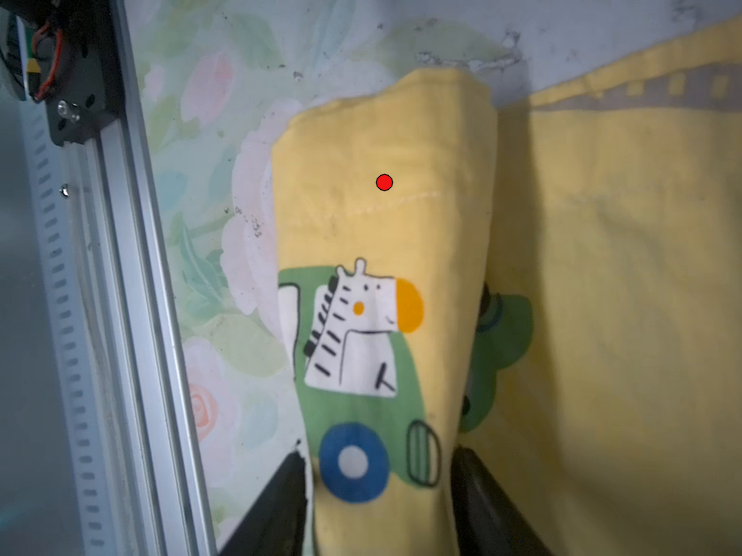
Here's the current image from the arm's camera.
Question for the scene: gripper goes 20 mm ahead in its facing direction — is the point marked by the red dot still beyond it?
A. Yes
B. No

A.

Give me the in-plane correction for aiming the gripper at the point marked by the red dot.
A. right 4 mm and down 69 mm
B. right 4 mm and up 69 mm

B.

